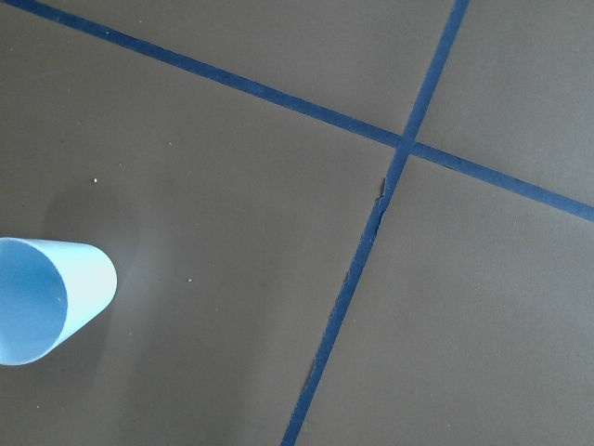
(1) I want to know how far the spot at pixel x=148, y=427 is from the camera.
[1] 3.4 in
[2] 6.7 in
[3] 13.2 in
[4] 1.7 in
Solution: [3]
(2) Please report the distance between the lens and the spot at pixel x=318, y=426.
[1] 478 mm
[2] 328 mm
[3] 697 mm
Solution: [2]
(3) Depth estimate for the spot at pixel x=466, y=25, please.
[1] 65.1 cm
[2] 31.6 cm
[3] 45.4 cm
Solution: [2]
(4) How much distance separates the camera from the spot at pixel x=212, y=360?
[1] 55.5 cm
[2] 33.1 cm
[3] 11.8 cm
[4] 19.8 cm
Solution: [2]
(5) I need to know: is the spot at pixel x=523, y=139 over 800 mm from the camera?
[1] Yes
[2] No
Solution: [2]
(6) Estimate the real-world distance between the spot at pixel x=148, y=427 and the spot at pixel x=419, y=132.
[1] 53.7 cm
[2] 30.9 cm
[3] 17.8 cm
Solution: [2]
